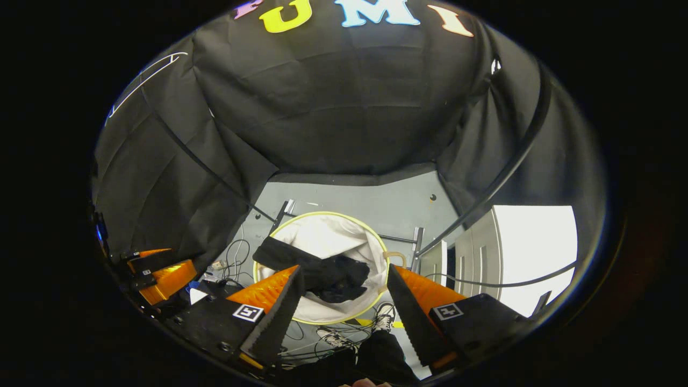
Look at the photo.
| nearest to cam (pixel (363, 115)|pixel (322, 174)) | pixel (363, 115) |
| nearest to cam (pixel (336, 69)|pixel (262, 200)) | pixel (336, 69) |
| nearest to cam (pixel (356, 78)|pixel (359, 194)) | pixel (356, 78) |
